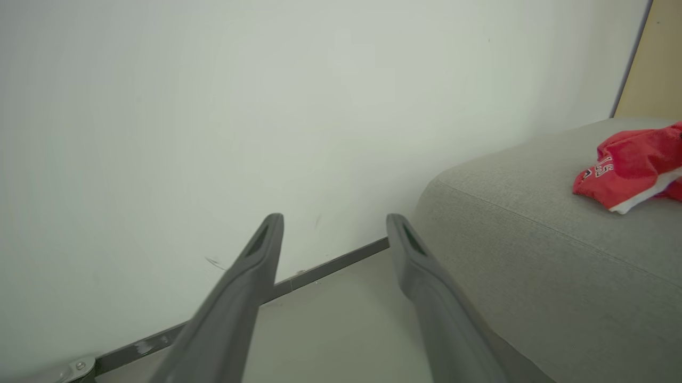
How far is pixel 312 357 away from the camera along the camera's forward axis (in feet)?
1.89

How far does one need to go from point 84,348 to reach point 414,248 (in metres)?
0.78

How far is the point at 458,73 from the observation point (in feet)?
2.40

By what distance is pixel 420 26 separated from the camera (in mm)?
614

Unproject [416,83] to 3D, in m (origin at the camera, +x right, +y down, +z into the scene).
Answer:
(0.198, -0.317, 0.679)

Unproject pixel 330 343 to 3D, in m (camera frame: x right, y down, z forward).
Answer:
(-0.026, 0.332, 0.600)

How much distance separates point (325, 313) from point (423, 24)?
0.77 m

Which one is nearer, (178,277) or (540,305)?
(540,305)

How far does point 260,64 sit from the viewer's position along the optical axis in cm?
49.0

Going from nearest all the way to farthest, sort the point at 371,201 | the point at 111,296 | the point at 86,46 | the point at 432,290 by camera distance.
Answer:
the point at 432,290 < the point at 86,46 < the point at 111,296 < the point at 371,201

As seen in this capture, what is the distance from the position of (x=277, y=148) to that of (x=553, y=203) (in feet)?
1.71

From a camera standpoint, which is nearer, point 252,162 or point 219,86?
point 219,86

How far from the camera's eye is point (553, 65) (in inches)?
36.80

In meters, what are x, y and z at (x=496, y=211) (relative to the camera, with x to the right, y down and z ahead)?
(0.266, 0.015, 0.438)

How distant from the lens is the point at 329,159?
0.65 meters

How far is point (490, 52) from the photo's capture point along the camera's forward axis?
759 millimetres

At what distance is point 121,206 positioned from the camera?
46.8 cm

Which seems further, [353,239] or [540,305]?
[353,239]

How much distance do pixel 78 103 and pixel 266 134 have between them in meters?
0.31

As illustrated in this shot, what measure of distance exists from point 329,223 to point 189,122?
16.37 inches

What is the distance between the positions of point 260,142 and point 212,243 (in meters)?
0.26

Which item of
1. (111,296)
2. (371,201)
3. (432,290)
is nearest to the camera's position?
(432,290)

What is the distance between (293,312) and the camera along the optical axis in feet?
2.25
